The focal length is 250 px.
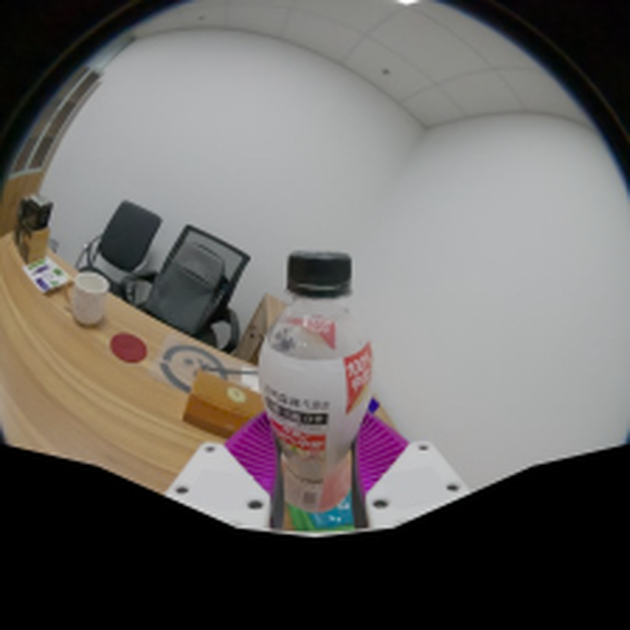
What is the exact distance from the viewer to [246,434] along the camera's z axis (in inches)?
4.33

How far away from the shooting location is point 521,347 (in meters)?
0.517

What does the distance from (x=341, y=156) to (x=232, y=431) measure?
1.765 metres

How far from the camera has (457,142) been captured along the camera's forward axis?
110.5 centimetres

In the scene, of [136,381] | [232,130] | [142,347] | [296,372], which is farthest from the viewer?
[232,130]

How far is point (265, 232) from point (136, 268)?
2.891ft

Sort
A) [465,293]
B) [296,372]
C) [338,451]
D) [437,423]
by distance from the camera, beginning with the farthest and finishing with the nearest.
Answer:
[465,293], [437,423], [338,451], [296,372]

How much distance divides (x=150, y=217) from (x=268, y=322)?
996 millimetres

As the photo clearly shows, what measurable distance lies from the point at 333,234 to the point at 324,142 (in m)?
0.703

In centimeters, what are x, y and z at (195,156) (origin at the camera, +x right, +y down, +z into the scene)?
(-80.6, -106.4, 124.5)

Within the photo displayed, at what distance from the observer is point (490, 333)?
2.088 feet

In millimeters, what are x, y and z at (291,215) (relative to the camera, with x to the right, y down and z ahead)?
(-164, -670, 1567)

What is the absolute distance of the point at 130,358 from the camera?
1.233ft

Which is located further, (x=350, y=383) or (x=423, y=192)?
(x=423, y=192)

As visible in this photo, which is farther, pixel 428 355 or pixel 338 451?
pixel 428 355

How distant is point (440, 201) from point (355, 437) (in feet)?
4.475

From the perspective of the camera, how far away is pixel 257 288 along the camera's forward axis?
5.521 ft

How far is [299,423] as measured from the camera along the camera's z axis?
0.311 feet

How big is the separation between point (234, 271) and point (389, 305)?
81.0 cm

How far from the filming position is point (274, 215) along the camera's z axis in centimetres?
153.9

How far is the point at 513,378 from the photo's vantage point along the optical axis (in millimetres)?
505

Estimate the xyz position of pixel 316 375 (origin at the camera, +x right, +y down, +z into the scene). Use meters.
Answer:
(0.000, 0.022, 0.088)

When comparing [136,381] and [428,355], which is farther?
[428,355]
